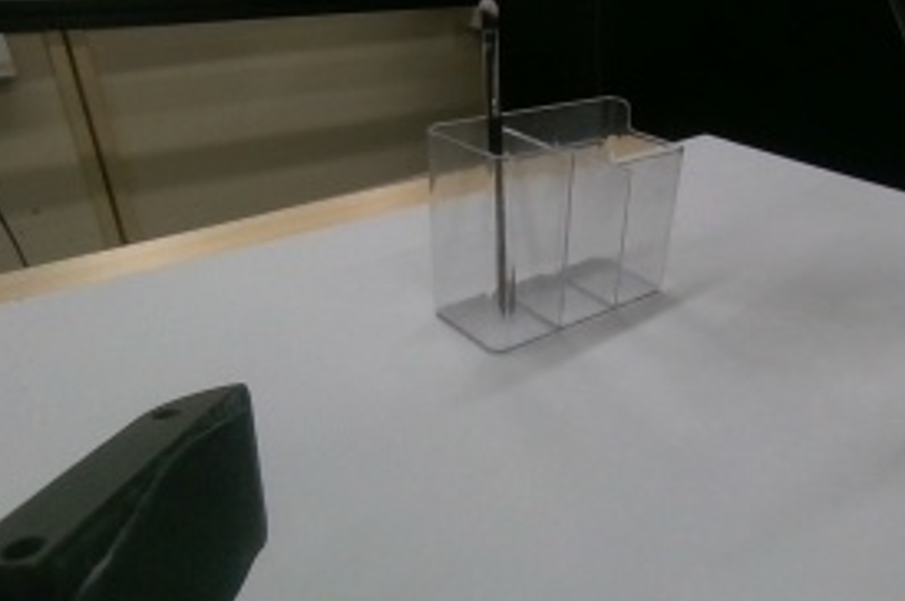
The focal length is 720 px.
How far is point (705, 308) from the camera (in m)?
0.409
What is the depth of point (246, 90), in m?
1.437
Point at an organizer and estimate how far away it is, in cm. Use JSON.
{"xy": [556, 206], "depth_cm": 33.7}
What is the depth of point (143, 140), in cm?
135.7
